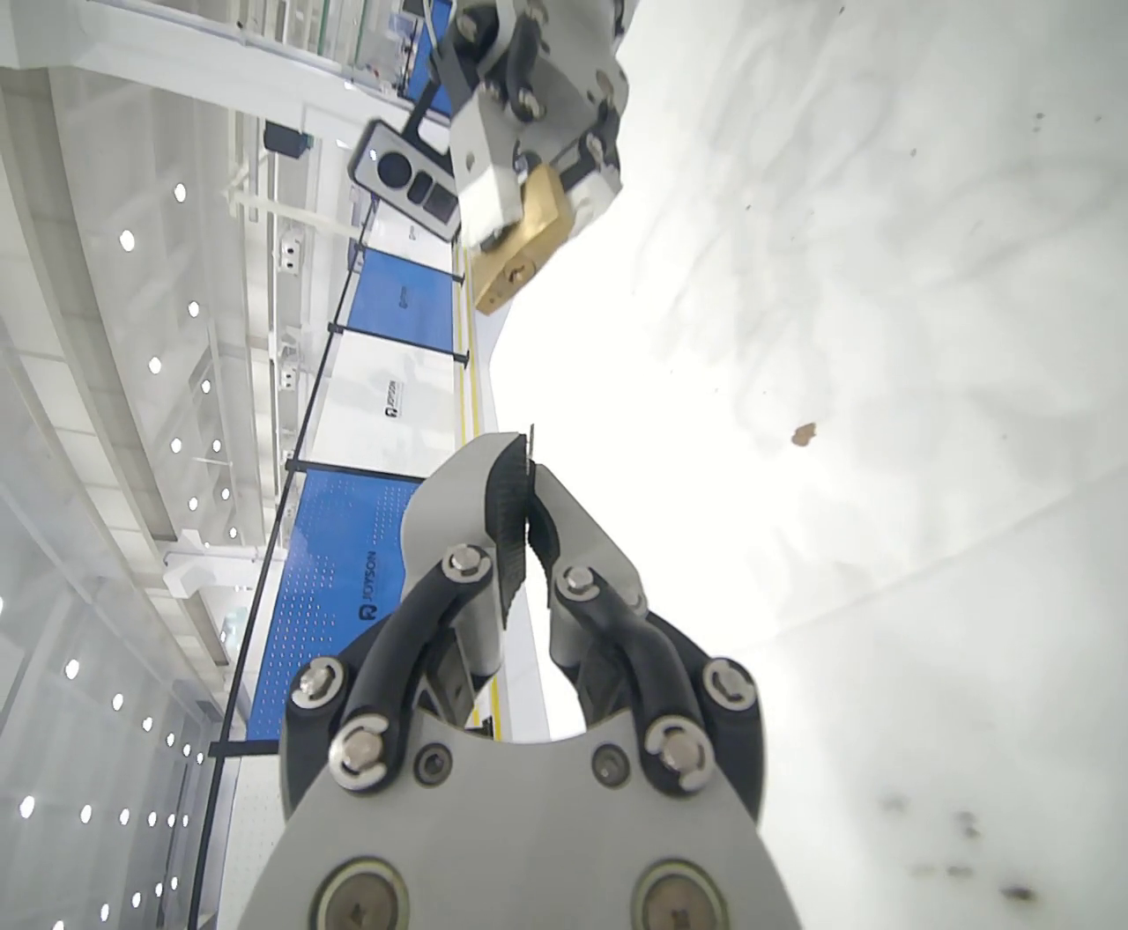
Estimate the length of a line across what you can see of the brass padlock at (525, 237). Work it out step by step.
True size ≈ 4.8 cm
Edges: (475, 307), (562, 187)
Apparent size = sqrt((562 - 475)^2 + (307 - 187)^2) = 148 px
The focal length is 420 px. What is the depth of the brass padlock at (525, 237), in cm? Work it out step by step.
Distance from the camera = focal length * true size / apparent size = 420 * 4.8 / 148 = 13.6 cm
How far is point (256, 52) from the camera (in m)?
3.407
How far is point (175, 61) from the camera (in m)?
3.177
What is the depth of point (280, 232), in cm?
466.5
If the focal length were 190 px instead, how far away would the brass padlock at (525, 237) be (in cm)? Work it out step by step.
Distance from the camera = focal length * true size / apparent size = 190 * 4.8 / 148 = 6.2 cm
